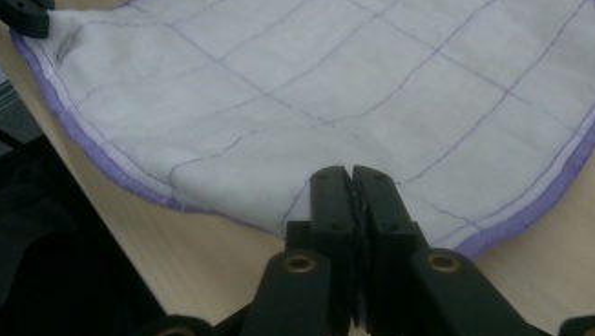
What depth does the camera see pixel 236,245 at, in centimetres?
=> 17.7 centimetres
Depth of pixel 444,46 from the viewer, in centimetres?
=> 21.8 centimetres
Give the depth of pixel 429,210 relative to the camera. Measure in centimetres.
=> 16.5 centimetres
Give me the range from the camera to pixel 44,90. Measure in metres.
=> 0.201 metres
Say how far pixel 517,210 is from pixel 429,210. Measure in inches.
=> 1.5 inches
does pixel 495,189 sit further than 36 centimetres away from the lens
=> no
